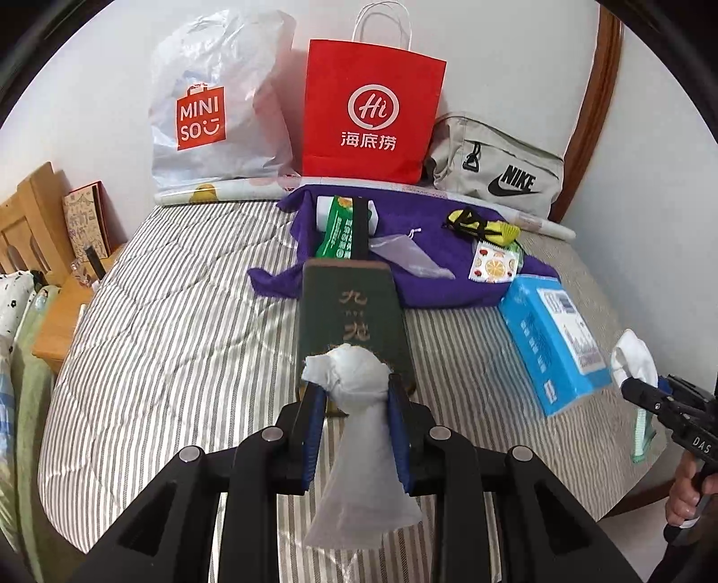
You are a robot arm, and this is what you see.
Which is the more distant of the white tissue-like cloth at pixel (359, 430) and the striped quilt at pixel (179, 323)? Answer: the striped quilt
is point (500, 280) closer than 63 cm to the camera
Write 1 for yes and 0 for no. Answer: 1
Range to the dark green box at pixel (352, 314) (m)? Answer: about 0.199 m
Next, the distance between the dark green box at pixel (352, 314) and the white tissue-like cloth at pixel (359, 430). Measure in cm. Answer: about 10.2 cm
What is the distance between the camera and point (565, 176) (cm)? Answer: about 55.0 cm
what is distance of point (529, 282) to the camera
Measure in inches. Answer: about 10.6 in
